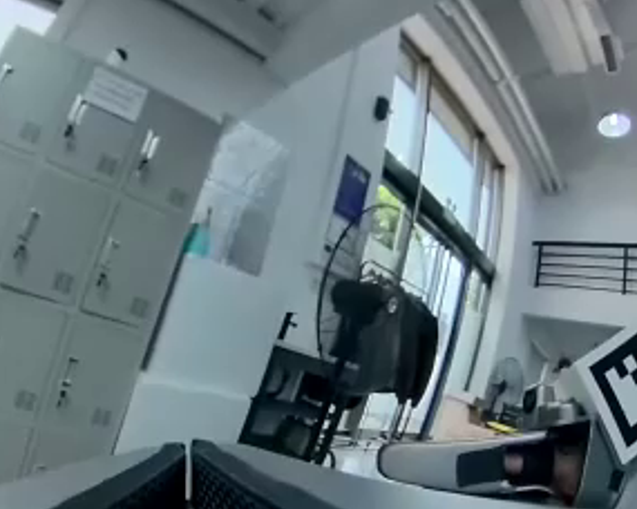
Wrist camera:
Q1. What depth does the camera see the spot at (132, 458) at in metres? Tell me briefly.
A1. Roughly 0.08 meters.

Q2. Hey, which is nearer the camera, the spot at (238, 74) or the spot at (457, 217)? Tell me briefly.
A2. The spot at (238, 74) is the nearer one.

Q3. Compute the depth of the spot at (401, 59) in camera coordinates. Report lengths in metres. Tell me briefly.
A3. Somewhere near 3.87 meters.

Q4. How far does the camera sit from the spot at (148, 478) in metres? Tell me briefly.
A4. About 0.07 meters from the camera.

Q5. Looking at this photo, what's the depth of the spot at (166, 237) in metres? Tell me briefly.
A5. Somewhere near 1.16 meters.

